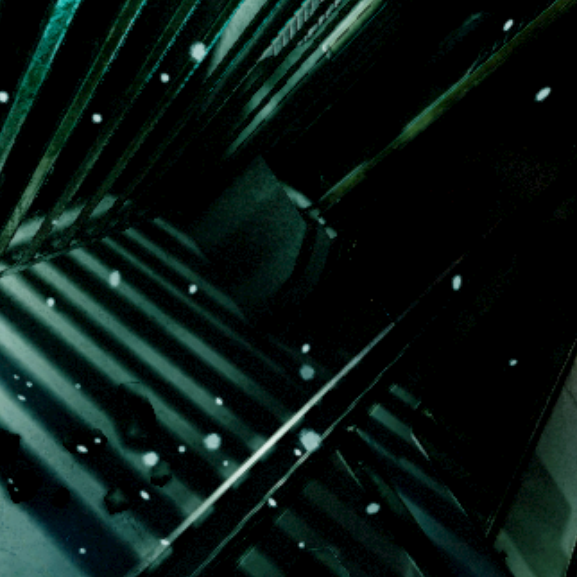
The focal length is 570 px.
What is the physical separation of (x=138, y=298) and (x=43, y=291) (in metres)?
0.38

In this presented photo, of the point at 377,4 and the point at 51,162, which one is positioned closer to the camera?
the point at 51,162

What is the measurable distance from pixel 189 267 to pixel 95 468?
1007mm

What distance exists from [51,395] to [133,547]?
1.97ft

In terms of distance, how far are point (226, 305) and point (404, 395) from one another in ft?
3.94

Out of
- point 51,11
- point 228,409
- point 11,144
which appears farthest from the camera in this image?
point 228,409

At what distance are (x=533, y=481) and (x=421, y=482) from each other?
113cm

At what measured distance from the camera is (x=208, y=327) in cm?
254

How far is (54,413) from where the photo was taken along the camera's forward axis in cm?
195

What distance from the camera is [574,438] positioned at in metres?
4.24

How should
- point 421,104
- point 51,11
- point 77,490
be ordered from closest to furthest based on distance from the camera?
point 51,11
point 77,490
point 421,104

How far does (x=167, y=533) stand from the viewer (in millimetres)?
1996

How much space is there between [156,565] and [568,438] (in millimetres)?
3421

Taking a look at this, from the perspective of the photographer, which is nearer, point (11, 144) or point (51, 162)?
point (11, 144)

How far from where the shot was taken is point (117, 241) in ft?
8.02

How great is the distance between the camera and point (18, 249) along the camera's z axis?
7.05 feet

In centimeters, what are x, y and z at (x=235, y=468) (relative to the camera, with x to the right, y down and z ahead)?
(-22, 75, 230)

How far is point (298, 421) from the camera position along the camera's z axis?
2618 millimetres

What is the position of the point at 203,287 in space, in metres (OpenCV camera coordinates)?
(-0.39, 0.01, 2.62)

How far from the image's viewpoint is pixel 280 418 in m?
2.56

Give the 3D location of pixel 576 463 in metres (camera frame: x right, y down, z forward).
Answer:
(2.11, 1.30, 4.09)

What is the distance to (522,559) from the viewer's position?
3202mm

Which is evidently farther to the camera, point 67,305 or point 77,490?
point 67,305
